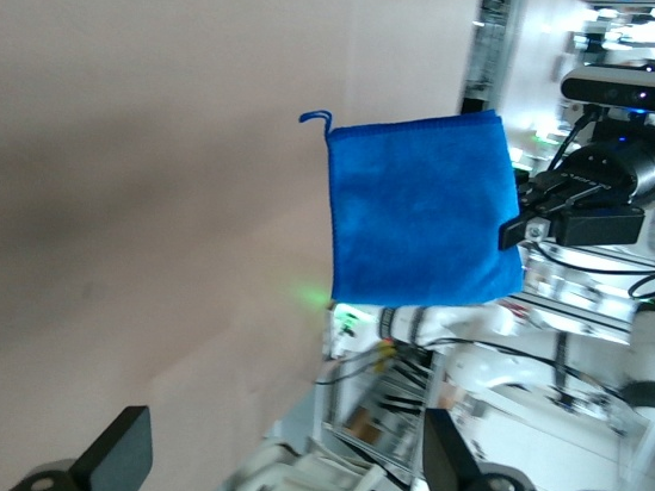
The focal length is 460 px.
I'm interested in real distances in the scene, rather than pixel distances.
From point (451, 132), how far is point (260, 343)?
23.57 inches

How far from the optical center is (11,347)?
0.454 meters

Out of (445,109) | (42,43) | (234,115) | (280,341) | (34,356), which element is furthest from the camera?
(445,109)

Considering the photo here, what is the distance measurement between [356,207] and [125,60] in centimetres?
30.2

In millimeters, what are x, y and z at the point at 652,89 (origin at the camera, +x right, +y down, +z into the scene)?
(262, -125, 381)

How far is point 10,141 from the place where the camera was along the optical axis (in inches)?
16.09

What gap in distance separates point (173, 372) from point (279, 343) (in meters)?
0.289

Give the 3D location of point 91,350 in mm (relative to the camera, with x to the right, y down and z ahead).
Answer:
(-283, 126, 539)

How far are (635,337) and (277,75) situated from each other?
668mm

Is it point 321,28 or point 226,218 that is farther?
point 321,28

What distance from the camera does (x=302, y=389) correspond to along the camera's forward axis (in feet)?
3.575

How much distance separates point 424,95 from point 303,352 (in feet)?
2.461

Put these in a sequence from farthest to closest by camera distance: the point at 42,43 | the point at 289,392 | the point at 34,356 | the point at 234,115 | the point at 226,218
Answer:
the point at 289,392, the point at 226,218, the point at 234,115, the point at 34,356, the point at 42,43

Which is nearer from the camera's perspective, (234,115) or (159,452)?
(234,115)

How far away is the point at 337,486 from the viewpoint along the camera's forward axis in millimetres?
1176

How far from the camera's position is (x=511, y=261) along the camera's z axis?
0.390 meters

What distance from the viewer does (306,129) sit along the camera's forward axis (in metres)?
0.813

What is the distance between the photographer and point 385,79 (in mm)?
1037

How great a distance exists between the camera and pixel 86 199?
1.598ft

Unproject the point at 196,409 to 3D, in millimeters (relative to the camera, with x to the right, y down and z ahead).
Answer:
(-217, 271, 748)

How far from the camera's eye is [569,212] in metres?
0.374

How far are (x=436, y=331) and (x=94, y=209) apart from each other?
824mm
